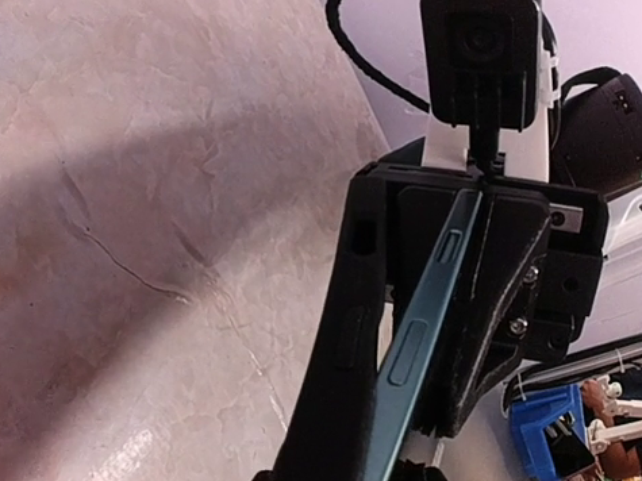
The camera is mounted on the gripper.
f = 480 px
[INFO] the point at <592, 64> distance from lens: 55.5 centimeters
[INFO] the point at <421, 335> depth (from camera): 8.4 centimeters
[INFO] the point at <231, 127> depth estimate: 32.5 centimeters
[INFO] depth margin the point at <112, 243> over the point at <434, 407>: 10.2 centimeters
